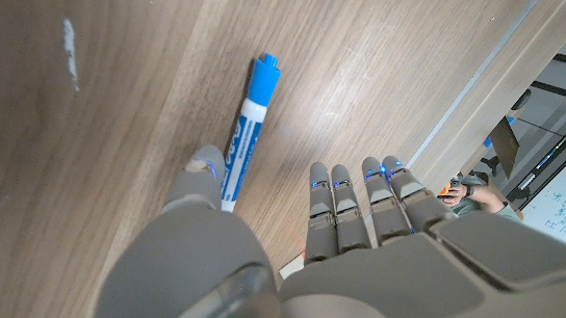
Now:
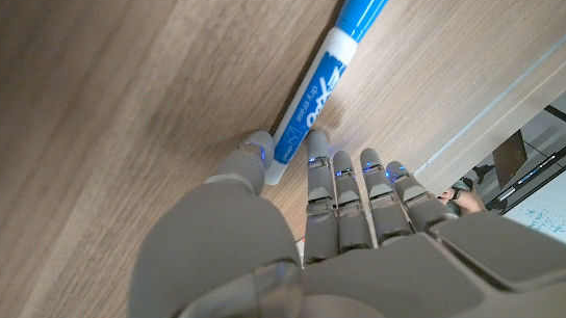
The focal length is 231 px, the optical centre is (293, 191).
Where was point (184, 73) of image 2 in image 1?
[172, 148]
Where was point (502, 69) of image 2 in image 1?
[434, 84]
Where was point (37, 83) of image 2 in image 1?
[91, 173]
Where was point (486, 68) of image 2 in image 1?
[416, 88]
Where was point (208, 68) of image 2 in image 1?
[187, 142]
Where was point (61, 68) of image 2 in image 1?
[103, 162]
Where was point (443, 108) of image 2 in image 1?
[390, 125]
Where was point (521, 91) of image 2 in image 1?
[469, 94]
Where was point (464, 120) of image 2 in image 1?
[418, 128]
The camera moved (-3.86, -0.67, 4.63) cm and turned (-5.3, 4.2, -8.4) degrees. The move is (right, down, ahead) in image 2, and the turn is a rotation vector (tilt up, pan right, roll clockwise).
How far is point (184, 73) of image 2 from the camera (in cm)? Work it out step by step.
Match in image 1: (172, 148)
Lens distortion: small, but non-square pixels can throw off triangulation
Depth by eye ≈ 9.1 cm
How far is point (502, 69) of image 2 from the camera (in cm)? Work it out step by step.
Match in image 1: (434, 84)
Lens distortion: small, but non-square pixels can throw off triangulation
Depth by eye ≈ 21.5 cm
